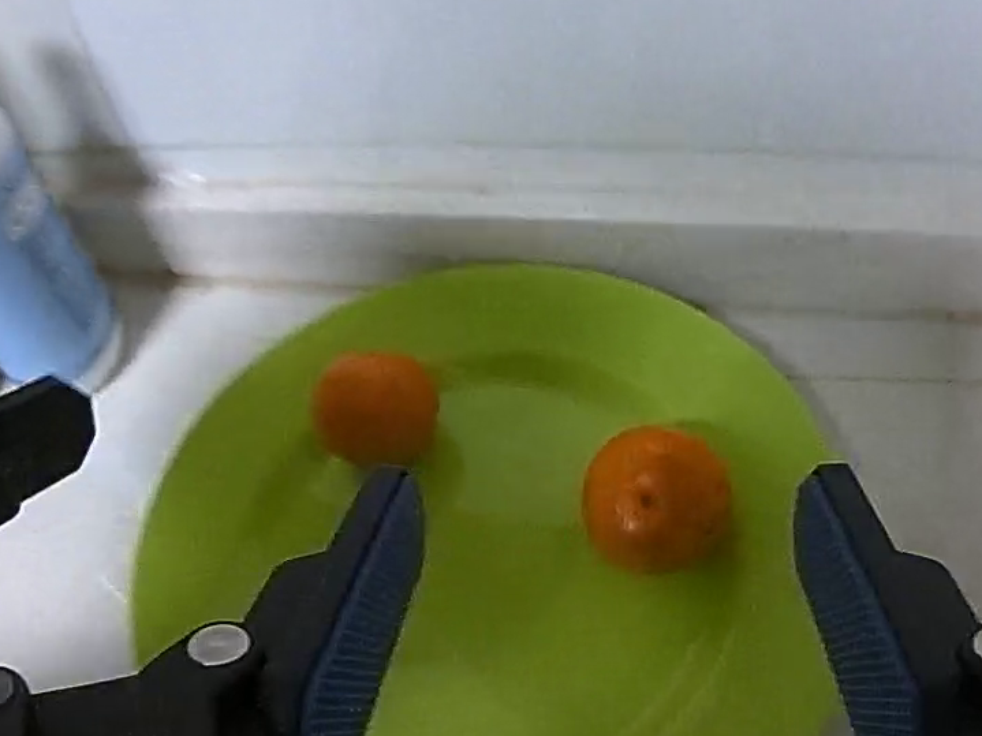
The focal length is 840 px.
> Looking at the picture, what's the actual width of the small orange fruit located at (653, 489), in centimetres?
4.1
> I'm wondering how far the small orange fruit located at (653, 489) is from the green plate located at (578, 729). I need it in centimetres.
7.1
